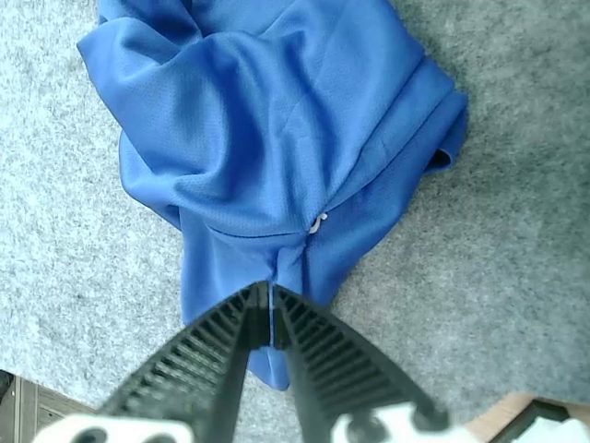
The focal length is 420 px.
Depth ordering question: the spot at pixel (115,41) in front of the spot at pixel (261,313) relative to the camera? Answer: no
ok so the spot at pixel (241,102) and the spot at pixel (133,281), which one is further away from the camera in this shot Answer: the spot at pixel (133,281)
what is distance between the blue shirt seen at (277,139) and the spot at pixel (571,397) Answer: around 0.173 m
